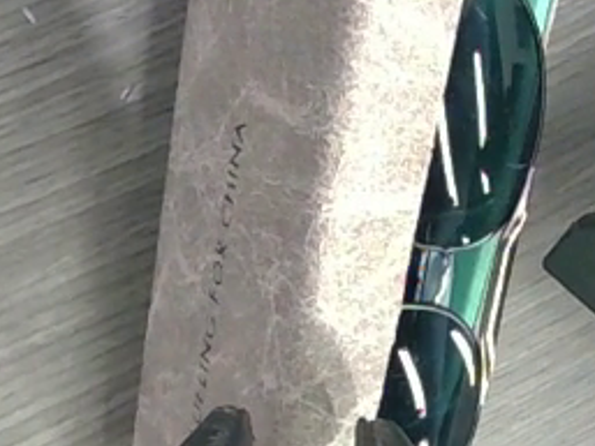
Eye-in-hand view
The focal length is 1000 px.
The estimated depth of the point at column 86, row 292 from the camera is 22.4 centimetres.
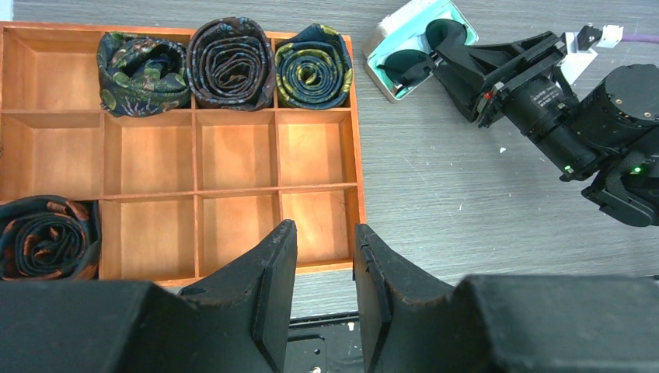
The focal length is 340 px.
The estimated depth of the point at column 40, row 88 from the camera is 35.1 centimetres.
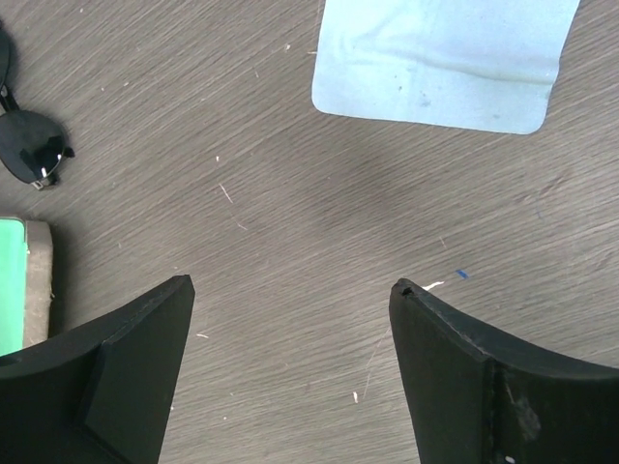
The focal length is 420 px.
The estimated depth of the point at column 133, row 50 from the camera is 29.5 centimetres.
